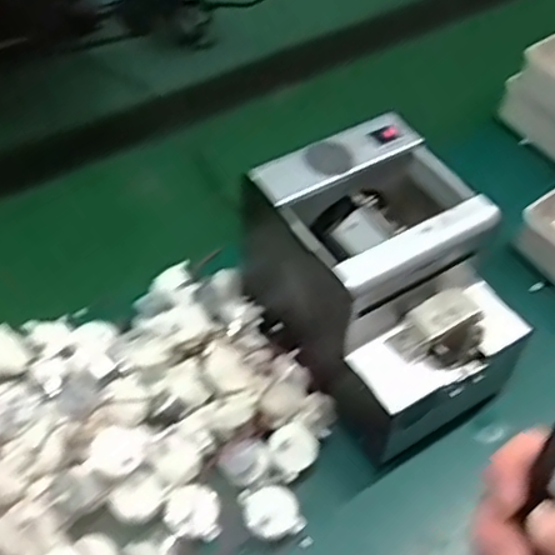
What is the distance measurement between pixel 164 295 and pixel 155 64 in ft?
1.339

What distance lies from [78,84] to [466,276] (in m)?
0.428

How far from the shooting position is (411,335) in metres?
0.510

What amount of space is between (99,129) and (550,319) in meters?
0.460

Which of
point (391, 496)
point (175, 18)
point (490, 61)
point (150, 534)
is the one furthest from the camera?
point (175, 18)

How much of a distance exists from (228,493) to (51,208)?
1.377ft

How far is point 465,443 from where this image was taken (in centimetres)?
56.9

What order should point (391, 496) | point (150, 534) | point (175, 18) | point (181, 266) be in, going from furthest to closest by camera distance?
point (175, 18)
point (181, 266)
point (391, 496)
point (150, 534)

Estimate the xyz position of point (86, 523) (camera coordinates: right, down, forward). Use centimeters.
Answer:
(-12.0, 15.5, 48.7)

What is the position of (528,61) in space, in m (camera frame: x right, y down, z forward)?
(0.234, -0.201, 0.728)

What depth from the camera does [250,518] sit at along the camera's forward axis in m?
0.492

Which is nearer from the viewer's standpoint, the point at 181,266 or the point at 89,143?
the point at 181,266

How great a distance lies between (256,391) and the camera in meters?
0.534

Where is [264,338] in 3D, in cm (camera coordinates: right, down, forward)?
(-1.0, 4.5, 57.7)

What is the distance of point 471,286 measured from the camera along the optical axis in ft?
1.783

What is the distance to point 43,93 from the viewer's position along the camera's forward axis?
0.775m

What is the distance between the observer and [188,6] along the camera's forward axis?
0.885 meters

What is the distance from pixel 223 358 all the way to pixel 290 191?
0.122 metres

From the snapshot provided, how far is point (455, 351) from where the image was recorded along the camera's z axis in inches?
20.15

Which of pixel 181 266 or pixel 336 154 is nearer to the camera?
pixel 336 154

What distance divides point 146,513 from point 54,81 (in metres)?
0.453

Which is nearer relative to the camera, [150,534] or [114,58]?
[150,534]

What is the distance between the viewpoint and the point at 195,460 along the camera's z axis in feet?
1.672
